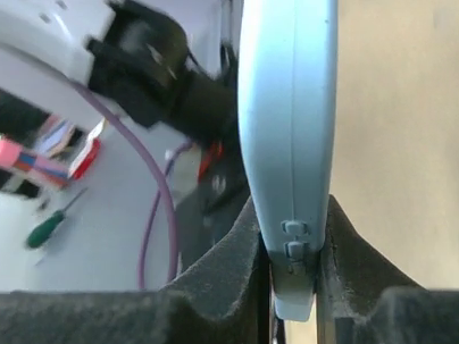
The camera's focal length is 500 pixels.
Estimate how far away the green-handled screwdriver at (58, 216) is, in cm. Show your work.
Real size ~ 14.1 cm
Opposite edges: (27, 247), (87, 188)
Apparent size = sqrt((87 - 27)**2 + (247 - 188)**2) = 84 px
Distance from the camera = focal length * real size / apparent size = 500 * 14.1 / 84 = 83.9 cm
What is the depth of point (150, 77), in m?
0.41
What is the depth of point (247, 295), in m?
0.07
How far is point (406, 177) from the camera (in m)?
0.30
